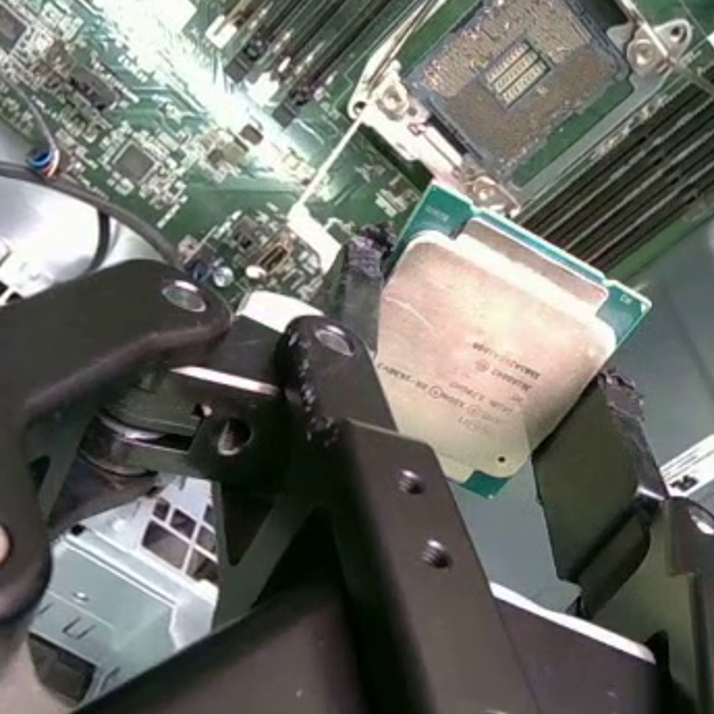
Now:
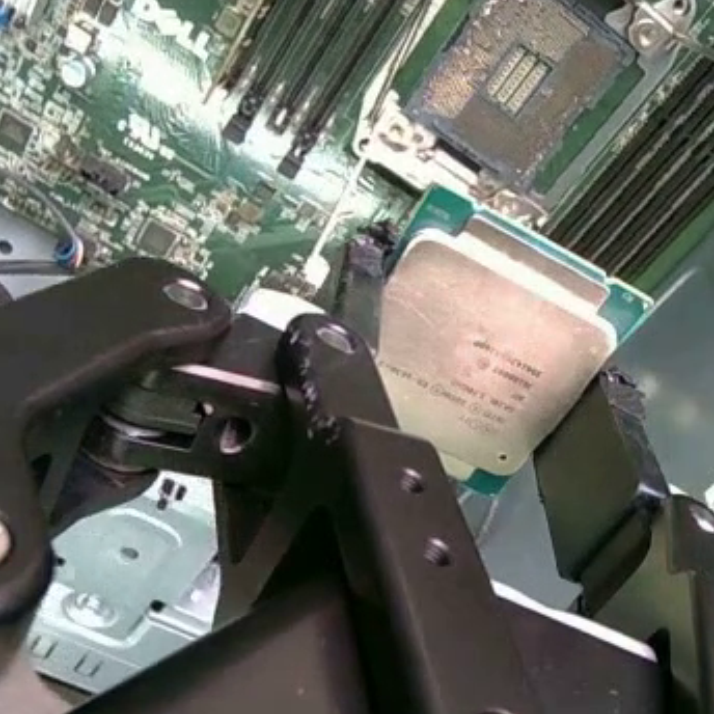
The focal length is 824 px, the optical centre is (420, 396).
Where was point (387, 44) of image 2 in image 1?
[399, 14]
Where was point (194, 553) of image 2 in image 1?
hidden
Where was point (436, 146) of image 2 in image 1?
[429, 122]
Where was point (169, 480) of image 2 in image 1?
hidden
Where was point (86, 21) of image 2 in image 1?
out of view
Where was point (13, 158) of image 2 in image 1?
out of view
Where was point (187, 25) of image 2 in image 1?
out of view
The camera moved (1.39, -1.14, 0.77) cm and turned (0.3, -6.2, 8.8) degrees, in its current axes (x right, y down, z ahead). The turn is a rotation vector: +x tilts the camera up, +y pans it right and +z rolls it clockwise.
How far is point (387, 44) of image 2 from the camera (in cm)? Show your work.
In image 1: (399, 14)
Lens distortion: small
Corrected for the turn = (399, 14) rotated by (-0.3, 6.2, -8.8) degrees = (430, 20)
Shift in x = 430 - 387 = 43 px
Pixels from centre = 430 - 420 = 10 px
Depth = (focal length * move right - pixels from centre * move ahead) / shift = (824 * 1.39 - 10 * 0.77) / 43 = (1145.36 - 7.7) / 43 = 1137.66 / 43 = 26.5 cm
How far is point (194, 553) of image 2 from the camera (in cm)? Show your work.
In image 1: hidden, so can't triangulate
Depth by eye ≈ 28.2 cm
